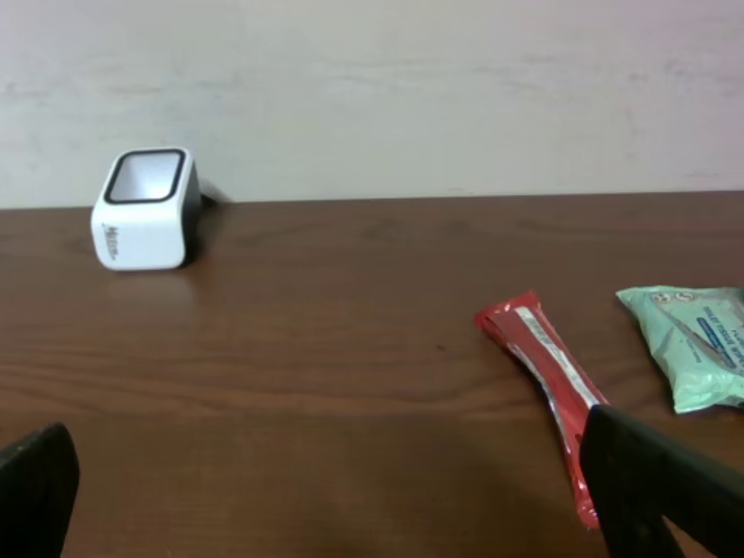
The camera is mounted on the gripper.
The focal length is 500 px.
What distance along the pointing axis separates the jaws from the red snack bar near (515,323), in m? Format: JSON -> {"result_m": 0.251}
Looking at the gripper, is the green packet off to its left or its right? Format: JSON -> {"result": "right"}
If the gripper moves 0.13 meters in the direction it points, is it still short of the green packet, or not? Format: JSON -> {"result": true}
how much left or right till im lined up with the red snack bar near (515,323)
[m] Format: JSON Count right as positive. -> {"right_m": 0.145}
